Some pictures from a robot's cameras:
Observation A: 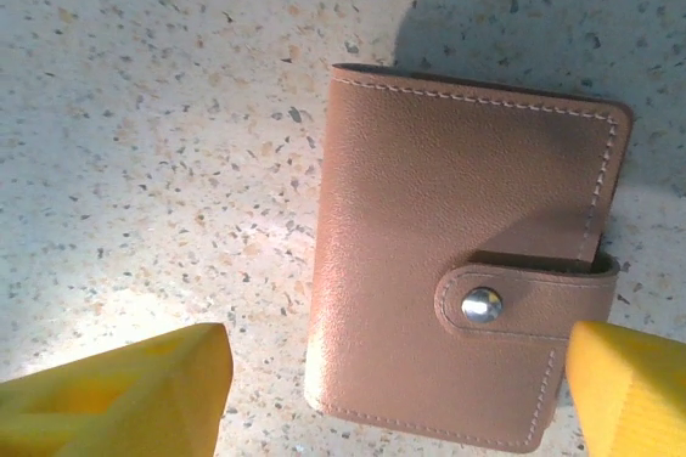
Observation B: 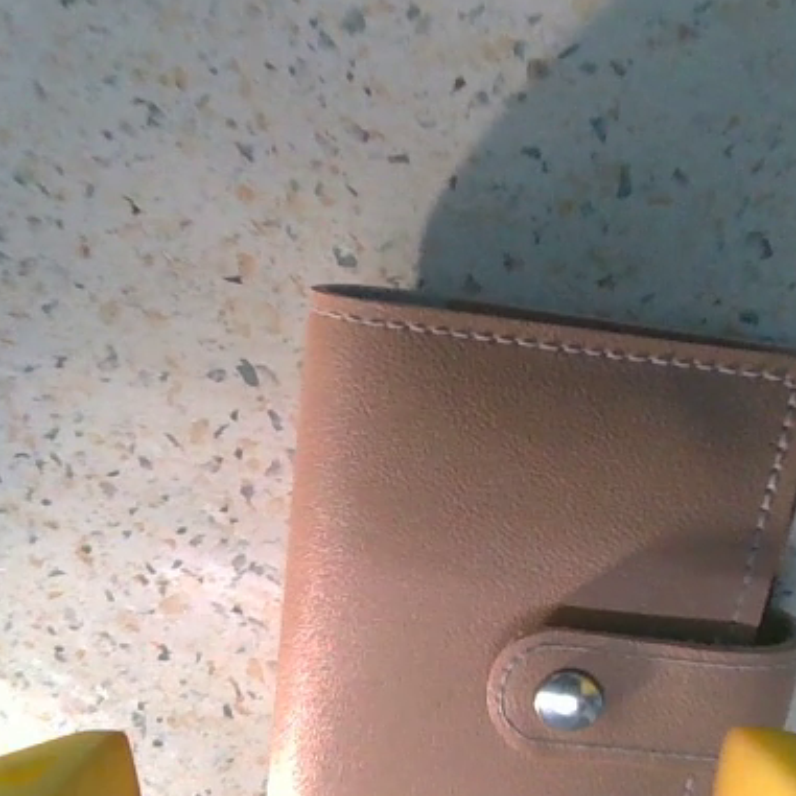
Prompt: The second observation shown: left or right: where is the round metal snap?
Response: Right

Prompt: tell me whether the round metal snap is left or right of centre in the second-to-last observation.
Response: Right

